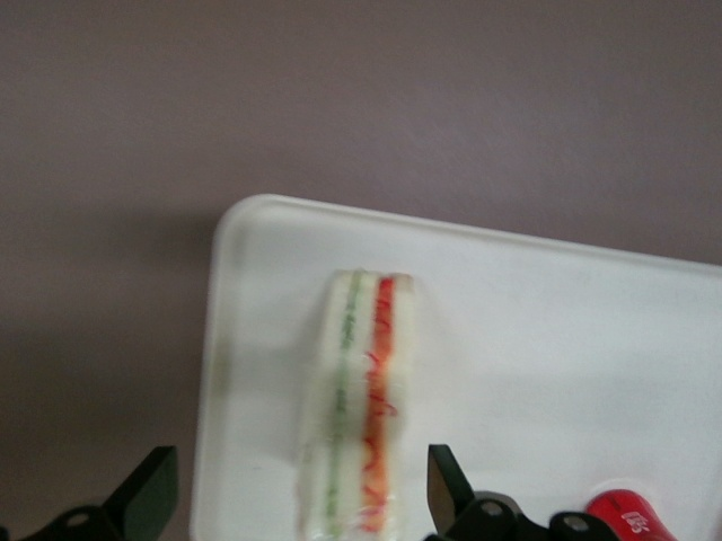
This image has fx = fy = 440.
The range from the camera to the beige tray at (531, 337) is 290 millimeters.
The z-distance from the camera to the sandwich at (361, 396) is 221 millimeters.
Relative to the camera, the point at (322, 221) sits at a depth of 275 millimeters.
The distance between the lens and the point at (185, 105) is 264 millimeters.
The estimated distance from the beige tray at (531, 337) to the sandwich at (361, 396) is 134 millimeters.
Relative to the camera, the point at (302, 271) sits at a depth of 280 millimeters.
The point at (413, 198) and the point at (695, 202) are 181 millimeters apart.
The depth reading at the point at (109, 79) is 260 millimeters.
